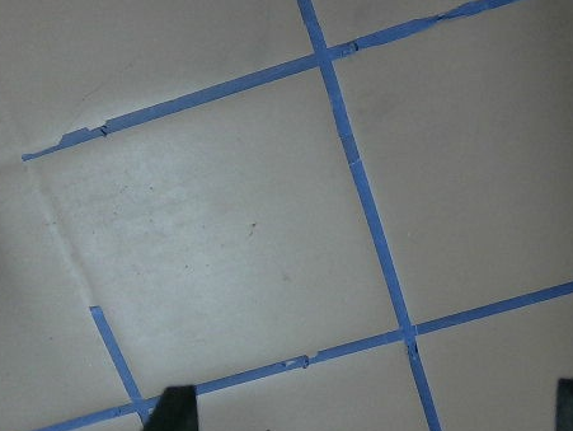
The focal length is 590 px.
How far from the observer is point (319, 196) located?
0.471m

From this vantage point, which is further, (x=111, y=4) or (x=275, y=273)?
(x=275, y=273)

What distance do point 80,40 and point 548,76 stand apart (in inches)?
13.84

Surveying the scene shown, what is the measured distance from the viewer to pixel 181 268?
0.502m

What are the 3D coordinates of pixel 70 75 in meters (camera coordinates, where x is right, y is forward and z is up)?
(-0.164, 0.458, 0.107)

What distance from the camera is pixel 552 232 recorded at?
46.5cm

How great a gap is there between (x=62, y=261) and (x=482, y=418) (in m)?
0.387

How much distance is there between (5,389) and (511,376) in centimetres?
44.7

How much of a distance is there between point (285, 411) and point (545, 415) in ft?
0.759

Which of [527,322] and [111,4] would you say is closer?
[111,4]

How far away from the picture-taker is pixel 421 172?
1.501 feet

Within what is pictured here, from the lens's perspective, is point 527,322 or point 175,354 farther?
point 175,354

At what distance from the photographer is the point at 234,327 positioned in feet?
1.691

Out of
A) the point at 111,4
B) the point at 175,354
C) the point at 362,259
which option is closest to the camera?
the point at 111,4

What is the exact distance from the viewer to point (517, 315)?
1.610 ft

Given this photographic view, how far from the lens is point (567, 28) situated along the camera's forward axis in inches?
16.29

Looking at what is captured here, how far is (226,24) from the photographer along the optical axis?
1.427 ft

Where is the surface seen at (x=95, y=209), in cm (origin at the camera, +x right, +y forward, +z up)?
(-15.4, 49.1, 0.6)

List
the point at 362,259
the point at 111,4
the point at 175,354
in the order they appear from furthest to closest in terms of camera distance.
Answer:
1. the point at 175,354
2. the point at 362,259
3. the point at 111,4

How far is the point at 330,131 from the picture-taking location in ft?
1.488

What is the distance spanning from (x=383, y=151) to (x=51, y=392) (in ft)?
1.192

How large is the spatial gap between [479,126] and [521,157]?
0.137 feet

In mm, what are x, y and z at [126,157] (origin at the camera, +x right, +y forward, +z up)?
(-126, 475, 46)
